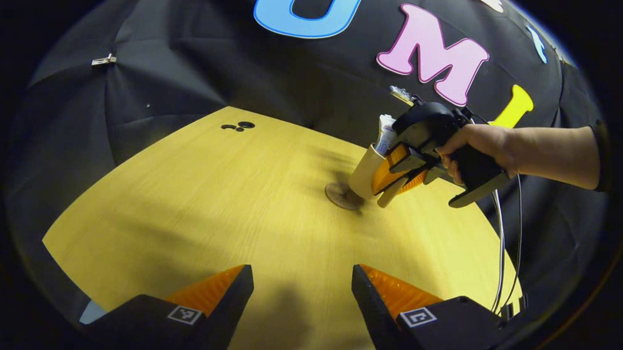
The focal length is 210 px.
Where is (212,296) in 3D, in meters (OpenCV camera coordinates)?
(-0.058, 0.081, 0.088)

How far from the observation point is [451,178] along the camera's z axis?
2.398ft

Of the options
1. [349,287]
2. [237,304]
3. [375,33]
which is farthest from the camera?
[375,33]

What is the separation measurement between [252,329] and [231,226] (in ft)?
0.575

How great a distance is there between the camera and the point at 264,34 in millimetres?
459

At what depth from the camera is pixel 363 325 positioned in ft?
0.627

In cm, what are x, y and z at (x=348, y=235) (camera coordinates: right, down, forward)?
(6.5, 12.1, 33.9)

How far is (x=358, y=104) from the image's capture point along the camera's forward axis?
60.9 cm

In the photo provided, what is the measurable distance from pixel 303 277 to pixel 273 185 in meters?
0.217

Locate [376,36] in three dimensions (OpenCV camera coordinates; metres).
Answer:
(0.190, -0.453, 0.427)

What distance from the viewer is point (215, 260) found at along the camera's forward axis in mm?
223

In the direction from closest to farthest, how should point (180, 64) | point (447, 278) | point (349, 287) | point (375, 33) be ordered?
point (349, 287) < point (447, 278) < point (375, 33) < point (180, 64)

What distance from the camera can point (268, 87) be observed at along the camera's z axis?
1.975 ft

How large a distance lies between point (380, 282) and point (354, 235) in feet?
0.770

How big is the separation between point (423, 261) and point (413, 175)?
199 mm

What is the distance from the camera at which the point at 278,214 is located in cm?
33.6

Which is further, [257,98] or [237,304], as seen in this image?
[257,98]

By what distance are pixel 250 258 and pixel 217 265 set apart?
1.91 inches

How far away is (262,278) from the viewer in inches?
8.84

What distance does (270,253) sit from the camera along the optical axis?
26.3 cm

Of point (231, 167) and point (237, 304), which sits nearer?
point (237, 304)

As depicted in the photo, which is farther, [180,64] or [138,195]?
[180,64]

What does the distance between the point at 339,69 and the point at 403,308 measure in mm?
635
